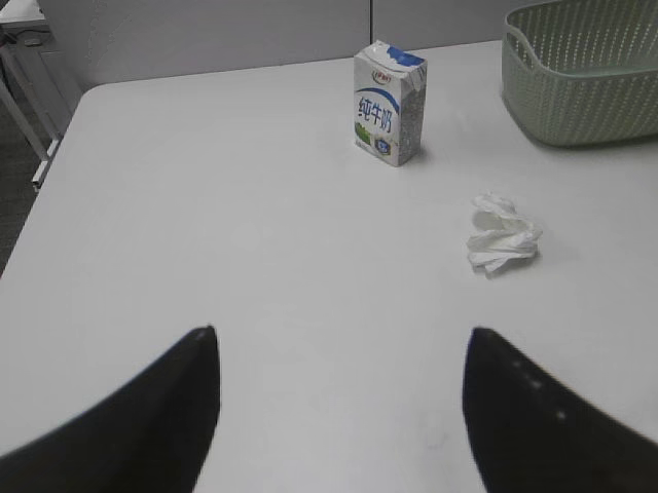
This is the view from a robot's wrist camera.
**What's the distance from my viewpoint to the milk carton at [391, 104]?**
46.4 cm.

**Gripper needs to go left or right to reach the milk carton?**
Right.

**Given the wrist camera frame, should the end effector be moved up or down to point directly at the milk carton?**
Up.

